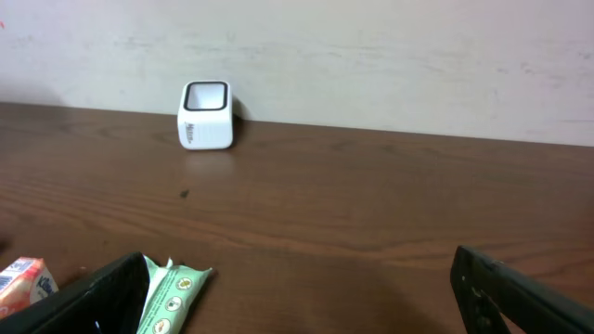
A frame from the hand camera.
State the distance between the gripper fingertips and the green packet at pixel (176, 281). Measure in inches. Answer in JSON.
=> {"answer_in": 7.8}
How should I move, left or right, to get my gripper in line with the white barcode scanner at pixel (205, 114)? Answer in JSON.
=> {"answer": "left"}
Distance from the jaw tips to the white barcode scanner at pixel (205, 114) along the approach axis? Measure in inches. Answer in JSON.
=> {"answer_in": 15.9}
